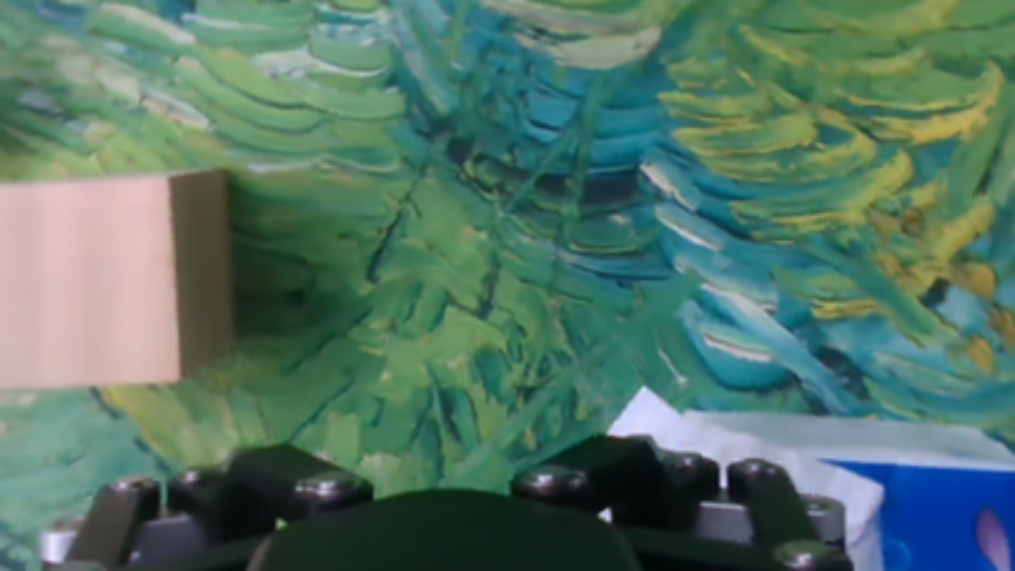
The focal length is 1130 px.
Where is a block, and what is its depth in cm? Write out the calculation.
Location: (98, 249)
Edge pixels: (96, 177), (109, 385)
Span in pixels = √((109 − 96)² + (385 − 177)²) = 208 px
Actual span ≈ 5.8 cm
Distance = focal length × actual span / span in pixels = 1130 × 5.8 / 208 = 31.5 cm
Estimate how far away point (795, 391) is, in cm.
36.1
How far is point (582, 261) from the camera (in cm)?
36.5
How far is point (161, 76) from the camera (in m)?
0.375
